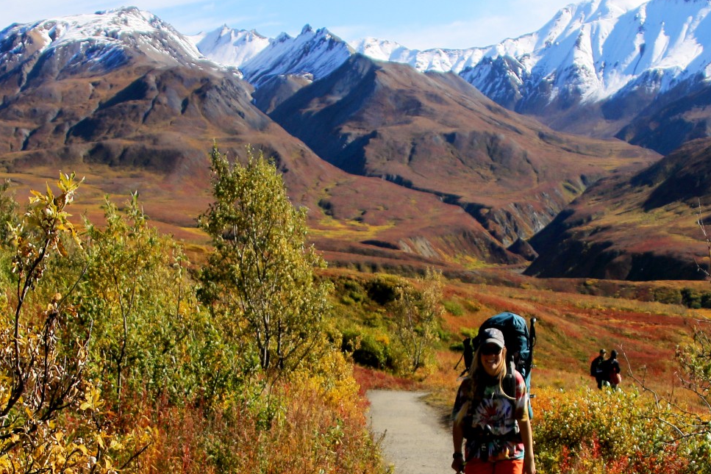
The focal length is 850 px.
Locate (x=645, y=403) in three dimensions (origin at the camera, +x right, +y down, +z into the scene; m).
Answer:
(4.66, 2.67, 13.17)

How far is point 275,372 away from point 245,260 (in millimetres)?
2509

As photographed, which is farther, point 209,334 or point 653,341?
point 653,341

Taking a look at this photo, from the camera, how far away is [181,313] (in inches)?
543

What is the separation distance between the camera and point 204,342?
39.6 ft

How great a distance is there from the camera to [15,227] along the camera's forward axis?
13.6ft

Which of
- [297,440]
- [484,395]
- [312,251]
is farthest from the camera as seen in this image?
[312,251]

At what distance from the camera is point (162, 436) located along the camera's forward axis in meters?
10.2

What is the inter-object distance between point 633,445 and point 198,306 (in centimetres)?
811

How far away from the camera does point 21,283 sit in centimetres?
511

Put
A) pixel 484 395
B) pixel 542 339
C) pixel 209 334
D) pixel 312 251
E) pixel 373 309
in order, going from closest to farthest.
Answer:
pixel 484 395 → pixel 209 334 → pixel 312 251 → pixel 373 309 → pixel 542 339

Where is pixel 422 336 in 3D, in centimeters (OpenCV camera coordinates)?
(323, 471, 3990)

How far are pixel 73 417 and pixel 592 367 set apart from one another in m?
19.1

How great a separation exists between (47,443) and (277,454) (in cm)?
590

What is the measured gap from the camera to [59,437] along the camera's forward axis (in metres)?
4.11

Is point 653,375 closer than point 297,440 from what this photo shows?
No

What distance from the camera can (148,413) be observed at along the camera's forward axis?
10.7m

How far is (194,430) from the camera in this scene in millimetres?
10445

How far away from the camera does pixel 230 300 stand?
63.6 ft

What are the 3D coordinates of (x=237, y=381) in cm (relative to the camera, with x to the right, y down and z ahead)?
(-155, 196, 1164)

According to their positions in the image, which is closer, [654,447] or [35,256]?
[35,256]

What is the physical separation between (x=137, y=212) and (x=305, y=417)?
237 inches

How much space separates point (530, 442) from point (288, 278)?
11.4 metres
